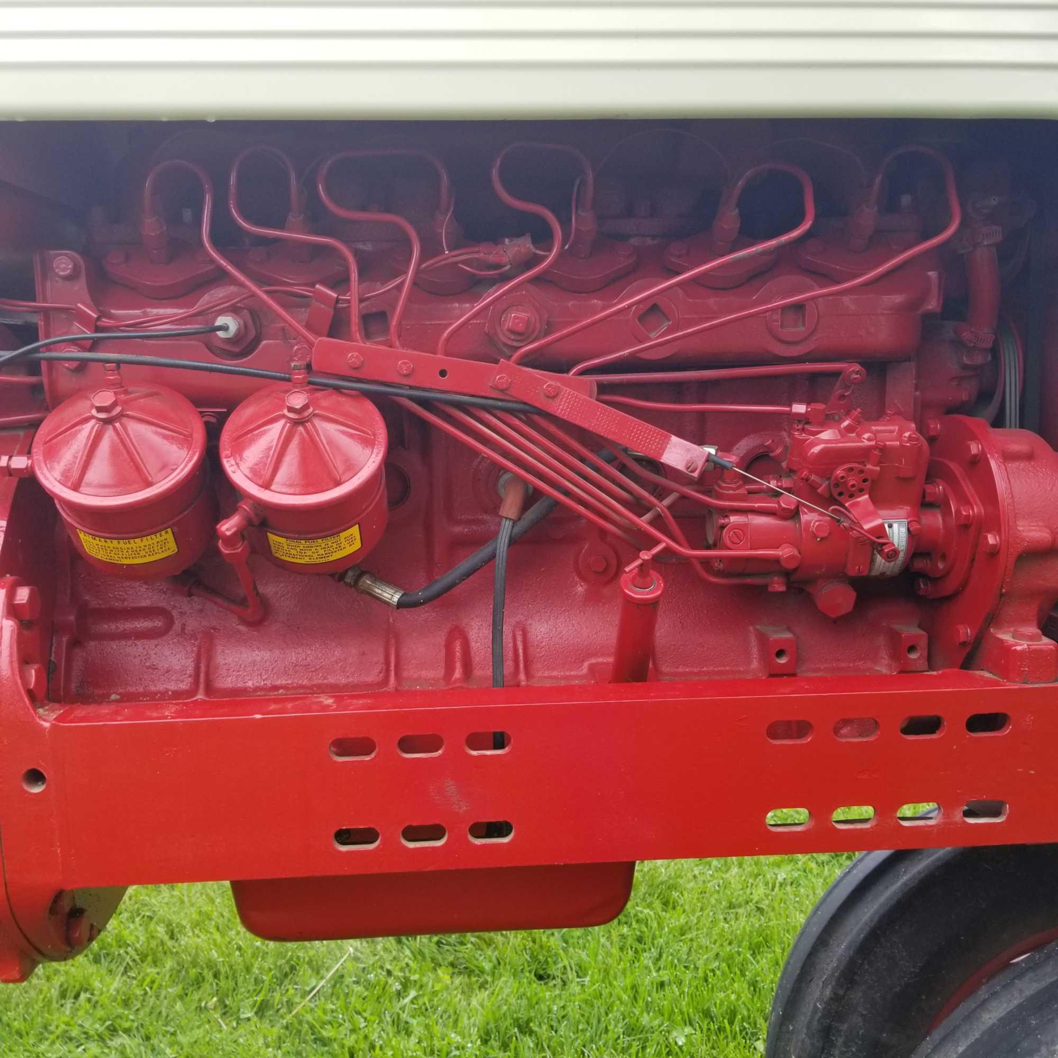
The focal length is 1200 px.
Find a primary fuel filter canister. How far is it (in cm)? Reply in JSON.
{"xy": [128, 478], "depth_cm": 86.3}
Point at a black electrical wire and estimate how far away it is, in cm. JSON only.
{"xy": [275, 374], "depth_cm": 90.6}
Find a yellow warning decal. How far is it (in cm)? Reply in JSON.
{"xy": [130, 547], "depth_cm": 88.5}
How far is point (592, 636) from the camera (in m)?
1.007
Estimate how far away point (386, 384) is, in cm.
90.4
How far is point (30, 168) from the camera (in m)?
0.921
